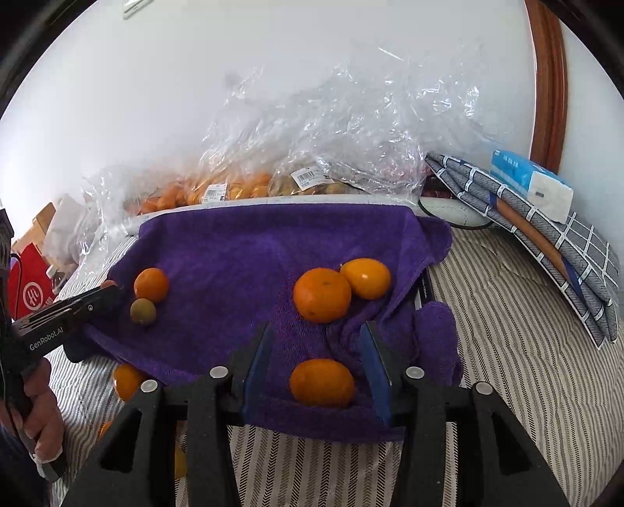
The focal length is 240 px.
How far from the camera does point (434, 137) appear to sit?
21.5 cm

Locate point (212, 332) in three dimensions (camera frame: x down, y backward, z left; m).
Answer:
(0.055, -0.178, 0.084)

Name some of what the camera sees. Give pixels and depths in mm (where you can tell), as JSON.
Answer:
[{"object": "tissue pack", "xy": [530, 187]}, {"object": "large orange", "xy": [321, 294], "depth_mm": 164}, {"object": "folded checked cloth", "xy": [546, 242]}, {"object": "yellow-orange fruit", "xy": [366, 278], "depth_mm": 175}, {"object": "towel", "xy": [242, 249], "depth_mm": 255}, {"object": "greenish fruit", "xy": [142, 311], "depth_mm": 176}]

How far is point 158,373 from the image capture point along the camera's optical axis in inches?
4.65

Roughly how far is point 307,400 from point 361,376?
0.041 m

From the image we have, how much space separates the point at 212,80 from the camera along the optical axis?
30.3 centimetres

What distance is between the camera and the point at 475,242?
0.777ft

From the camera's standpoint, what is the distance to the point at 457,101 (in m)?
0.155

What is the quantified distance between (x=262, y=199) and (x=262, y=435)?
0.260 meters

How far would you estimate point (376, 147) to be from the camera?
0.910ft

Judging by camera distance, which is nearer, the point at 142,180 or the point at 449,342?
the point at 449,342

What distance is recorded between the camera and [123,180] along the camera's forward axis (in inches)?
11.60

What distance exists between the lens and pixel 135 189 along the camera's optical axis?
32.5cm

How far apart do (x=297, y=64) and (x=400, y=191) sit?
0.897 feet

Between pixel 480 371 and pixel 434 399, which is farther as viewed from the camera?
pixel 480 371

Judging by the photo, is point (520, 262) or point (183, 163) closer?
point (520, 262)

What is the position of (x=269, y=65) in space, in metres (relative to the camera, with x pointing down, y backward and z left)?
(-0.329, -0.289, 0.077)

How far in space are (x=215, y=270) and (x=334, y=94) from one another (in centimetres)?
29.2
